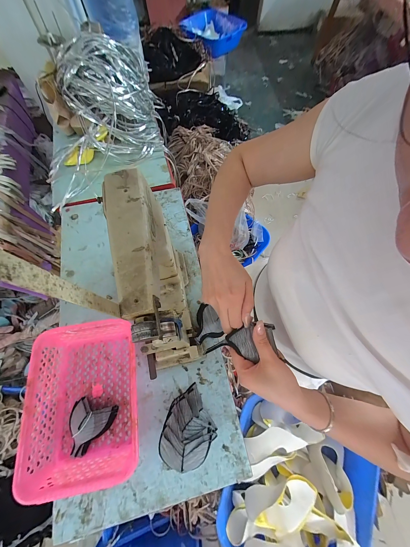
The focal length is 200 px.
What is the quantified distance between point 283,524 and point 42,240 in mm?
1683

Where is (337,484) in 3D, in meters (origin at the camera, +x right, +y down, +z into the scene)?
(0.542, 0.861, 0.813)

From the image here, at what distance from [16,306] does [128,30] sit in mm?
2087

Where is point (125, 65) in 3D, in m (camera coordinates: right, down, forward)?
(-0.377, -0.984, 0.943)

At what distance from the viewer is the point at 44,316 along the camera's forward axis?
53.68 inches

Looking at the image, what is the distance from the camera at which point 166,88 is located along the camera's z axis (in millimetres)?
2104

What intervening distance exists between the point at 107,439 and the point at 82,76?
1.376 m

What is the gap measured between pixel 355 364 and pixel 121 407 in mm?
607

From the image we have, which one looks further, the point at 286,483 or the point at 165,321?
the point at 286,483

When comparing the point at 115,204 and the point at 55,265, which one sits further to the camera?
the point at 55,265

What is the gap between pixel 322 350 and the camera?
9.75 inches

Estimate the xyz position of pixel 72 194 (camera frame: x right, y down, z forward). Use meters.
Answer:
(-0.578, -0.343, 0.865)

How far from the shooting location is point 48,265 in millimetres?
1146

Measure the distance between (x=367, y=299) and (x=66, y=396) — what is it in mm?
764

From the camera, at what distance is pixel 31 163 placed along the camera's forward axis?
1302 mm

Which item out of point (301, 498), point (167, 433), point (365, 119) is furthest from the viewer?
point (301, 498)

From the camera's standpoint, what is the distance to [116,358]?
0.620 meters

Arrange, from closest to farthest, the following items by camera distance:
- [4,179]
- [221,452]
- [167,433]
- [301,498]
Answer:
[167,433], [221,452], [301,498], [4,179]

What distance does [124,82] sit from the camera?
917mm

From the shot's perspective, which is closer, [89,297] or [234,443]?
[89,297]

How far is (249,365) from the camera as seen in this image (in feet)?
0.908

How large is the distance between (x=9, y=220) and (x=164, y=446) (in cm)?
118.2

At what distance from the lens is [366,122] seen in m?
0.203
